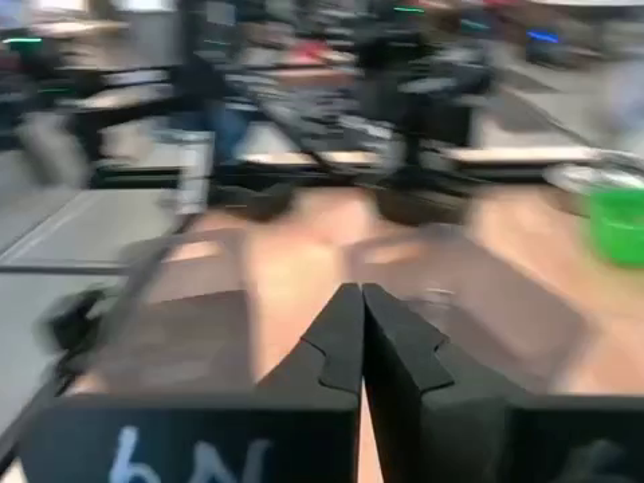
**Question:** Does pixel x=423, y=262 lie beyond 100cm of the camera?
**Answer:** Nope.

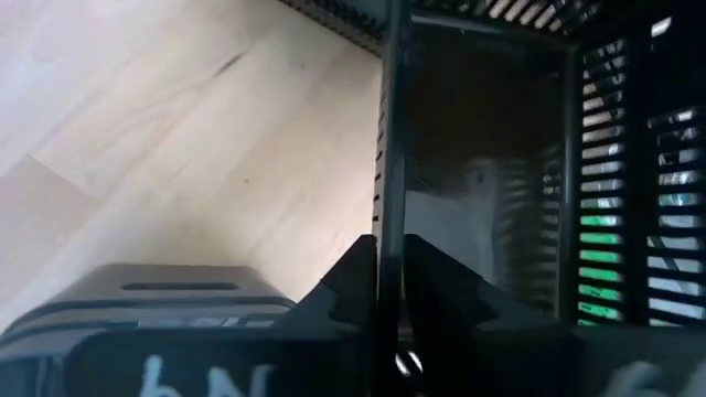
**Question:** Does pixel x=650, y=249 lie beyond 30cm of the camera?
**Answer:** Nope.

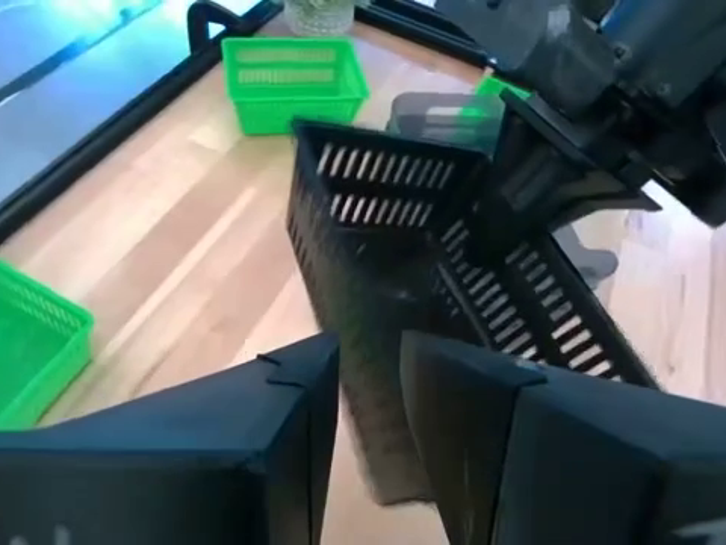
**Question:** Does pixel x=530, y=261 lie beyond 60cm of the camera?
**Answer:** Nope.

